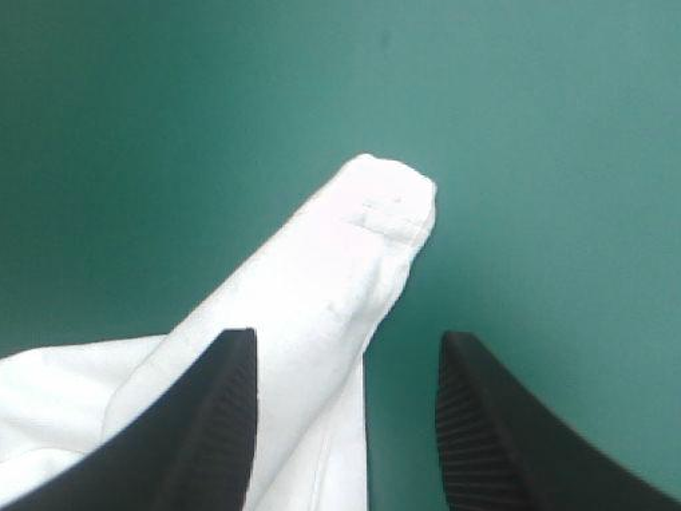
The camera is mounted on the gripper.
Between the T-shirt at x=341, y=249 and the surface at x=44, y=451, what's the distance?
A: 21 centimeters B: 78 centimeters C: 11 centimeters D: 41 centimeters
C
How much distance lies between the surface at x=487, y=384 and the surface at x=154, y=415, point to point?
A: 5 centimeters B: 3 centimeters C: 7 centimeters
A
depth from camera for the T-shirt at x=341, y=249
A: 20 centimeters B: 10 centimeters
A
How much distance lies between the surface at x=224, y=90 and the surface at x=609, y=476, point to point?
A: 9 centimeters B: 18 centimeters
B
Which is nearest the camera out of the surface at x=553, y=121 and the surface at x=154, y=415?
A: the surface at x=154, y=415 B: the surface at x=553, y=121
A
